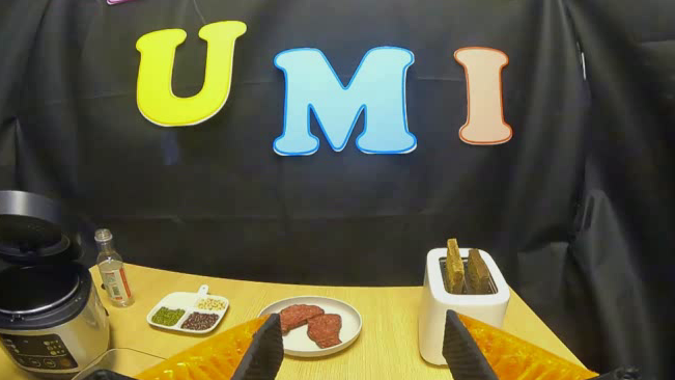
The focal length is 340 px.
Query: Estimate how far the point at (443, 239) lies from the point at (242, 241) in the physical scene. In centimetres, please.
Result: 55.2cm
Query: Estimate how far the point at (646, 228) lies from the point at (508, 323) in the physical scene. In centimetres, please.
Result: 45.9cm
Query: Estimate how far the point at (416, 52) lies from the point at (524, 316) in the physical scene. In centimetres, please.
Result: 78.0cm
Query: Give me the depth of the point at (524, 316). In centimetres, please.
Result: 56.1cm
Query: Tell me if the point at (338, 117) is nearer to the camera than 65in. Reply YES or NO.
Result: YES
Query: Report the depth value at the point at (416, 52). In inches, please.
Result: 32.2in
